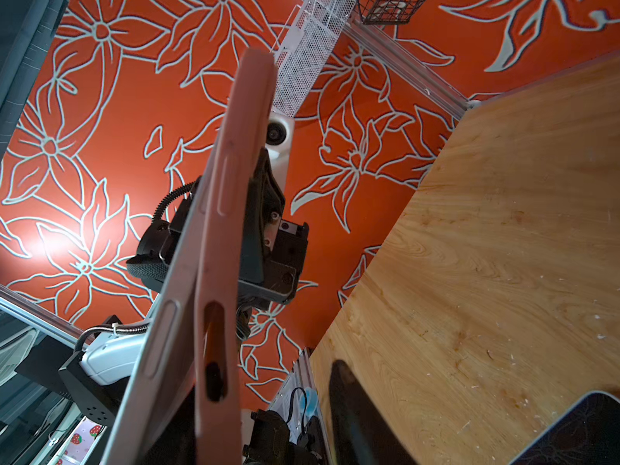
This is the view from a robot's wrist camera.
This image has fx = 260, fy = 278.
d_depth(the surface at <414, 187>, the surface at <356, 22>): 120 mm
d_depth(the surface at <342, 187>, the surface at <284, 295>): 544 mm
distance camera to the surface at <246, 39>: 616 mm
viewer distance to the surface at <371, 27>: 635 mm
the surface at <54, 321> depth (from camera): 633 mm
